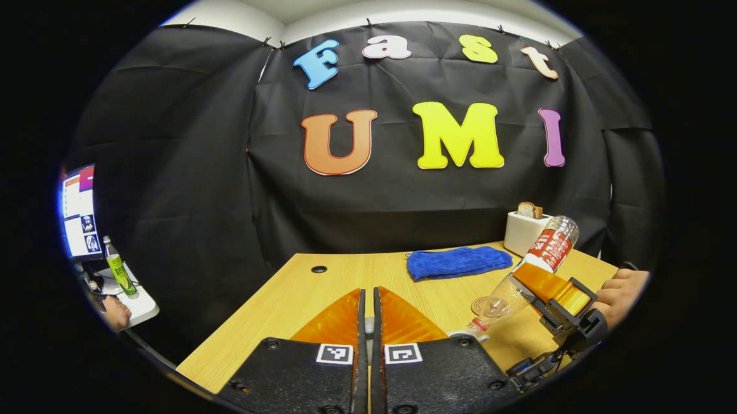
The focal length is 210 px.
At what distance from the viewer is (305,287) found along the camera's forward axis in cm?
48.9

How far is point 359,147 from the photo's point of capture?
2.360 ft

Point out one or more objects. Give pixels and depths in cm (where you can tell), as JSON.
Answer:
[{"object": "green bottle", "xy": [119, 271]}, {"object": "white toaster", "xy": [525, 228], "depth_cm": 52.2}, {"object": "blue cloth", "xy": [457, 261], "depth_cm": 54.8}, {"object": "wooden table", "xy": [297, 298], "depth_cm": 43.2}, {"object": "lit monitor", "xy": [79, 210]}]

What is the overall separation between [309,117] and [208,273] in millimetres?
811

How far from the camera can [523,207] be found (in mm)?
563

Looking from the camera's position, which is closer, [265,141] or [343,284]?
[343,284]

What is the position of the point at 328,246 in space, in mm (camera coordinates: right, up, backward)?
(-154, -174, -761)

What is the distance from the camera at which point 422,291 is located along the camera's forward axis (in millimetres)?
458

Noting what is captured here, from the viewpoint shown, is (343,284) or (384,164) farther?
(384,164)

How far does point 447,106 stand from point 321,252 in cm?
80.7

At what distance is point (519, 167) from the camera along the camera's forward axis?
1.984ft

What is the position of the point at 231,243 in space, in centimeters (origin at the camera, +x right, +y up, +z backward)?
(-53.6, -16.3, -65.4)

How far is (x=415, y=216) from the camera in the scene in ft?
2.30

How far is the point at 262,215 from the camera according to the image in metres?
0.76

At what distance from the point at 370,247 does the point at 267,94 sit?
0.89 meters

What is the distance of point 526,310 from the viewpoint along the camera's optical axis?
288mm

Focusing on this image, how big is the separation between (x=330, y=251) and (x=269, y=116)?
27.40 inches
